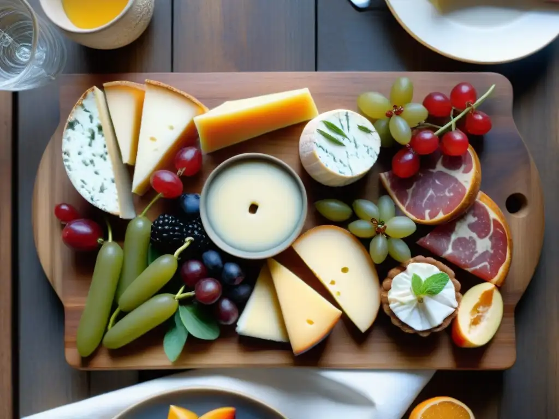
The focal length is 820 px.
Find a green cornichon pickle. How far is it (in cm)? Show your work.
Pixel: (99, 297)
Endpoints: (84, 355), (109, 226)
Apparent size = sqrt((109 - 84)^2 + (355 - 226)^2) = 131 px
Physical size: about 10.2 cm
Depth = focal length * physical size / apparent size = 820 * 10.2 / 131 = 63.8 cm
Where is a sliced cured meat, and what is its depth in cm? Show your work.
Pixel: (437, 187)
Endpoints: (394, 202), (481, 172)
Apparent size = sqrt((481 - 394)^2 + (202 - 172)^2) = 92 px
Physical size: about 7.2 cm
Depth = focal length * physical size / apparent size = 820 * 7.2 / 92 = 64.2 cm
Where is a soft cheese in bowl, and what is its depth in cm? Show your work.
Pixel: (253, 205)
Endpoints: (201, 215), (305, 195)
Apparent size = sqrt((305 - 201)^2 + (215 - 195)^2) = 106 px
Physical size: about 8.2 cm
Depth = focal length * physical size / apparent size = 820 * 8.2 / 106 = 63.4 cm
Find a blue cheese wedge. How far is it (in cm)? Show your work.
Pixel: (96, 156)
Endpoints: (79, 98), (114, 214)
Apparent size = sqrt((114 - 79)^2 + (214 - 98)^2) = 121 px
Physical size: about 9.5 cm
Depth = focal length * physical size / apparent size = 820 * 9.5 / 121 = 64.4 cm
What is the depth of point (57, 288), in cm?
65.7
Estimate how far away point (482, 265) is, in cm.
65.0
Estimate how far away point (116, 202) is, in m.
0.643
